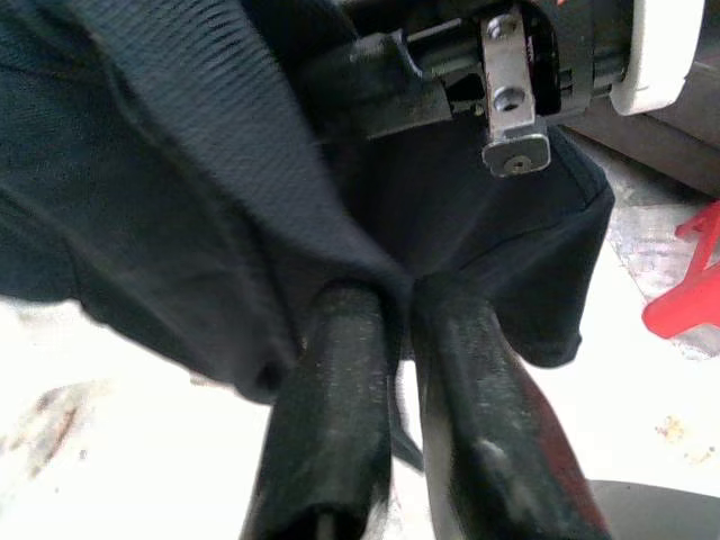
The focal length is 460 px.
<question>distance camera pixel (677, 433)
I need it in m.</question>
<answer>0.816 metres.</answer>
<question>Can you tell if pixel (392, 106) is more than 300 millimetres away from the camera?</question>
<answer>No.</answer>
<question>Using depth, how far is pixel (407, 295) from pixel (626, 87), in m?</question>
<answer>0.082 metres.</answer>
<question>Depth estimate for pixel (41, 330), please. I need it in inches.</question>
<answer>32.8 inches.</answer>
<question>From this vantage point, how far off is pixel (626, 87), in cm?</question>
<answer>11.4 centimetres.</answer>
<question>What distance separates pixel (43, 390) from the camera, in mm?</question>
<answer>779 millimetres.</answer>
